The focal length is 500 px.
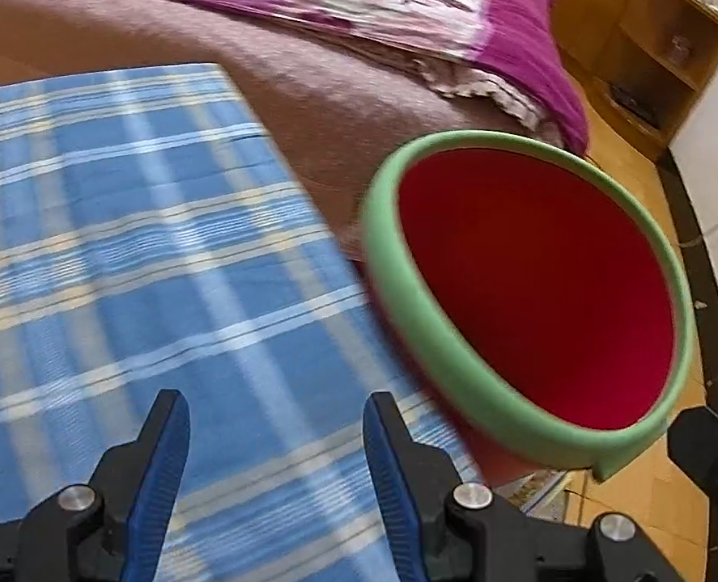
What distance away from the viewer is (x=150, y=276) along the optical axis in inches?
9.06

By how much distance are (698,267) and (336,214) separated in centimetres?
144.8

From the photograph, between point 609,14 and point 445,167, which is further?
point 609,14

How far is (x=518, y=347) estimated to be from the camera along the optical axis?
18.75 inches

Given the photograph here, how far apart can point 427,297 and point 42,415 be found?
0.180 m

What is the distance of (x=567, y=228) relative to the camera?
0.391 meters

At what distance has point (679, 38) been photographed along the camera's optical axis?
186.6 centimetres

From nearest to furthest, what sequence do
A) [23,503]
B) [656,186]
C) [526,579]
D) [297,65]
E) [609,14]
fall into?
1. [526,579]
2. [23,503]
3. [297,65]
4. [656,186]
5. [609,14]

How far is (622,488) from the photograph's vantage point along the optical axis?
91.5 centimetres

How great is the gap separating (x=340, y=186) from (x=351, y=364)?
1.685 ft

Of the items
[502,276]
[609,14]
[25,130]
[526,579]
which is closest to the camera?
[526,579]

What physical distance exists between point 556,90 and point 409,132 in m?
0.226

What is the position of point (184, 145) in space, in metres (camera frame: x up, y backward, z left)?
(0.096, -0.301, 0.113)

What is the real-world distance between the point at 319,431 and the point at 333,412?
12 millimetres

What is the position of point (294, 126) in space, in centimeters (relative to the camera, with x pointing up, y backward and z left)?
(23.4, -67.5, 8.8)

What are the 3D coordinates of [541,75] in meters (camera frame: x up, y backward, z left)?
(0.296, -0.622, -0.266)

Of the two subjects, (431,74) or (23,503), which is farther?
(431,74)

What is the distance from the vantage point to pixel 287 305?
0.808ft

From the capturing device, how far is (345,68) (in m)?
0.648

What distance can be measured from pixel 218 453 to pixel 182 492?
0.023 meters

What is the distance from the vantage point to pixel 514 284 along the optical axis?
0.444m

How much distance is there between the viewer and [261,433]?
0.200 metres

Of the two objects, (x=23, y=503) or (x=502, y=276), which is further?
(x=502, y=276)
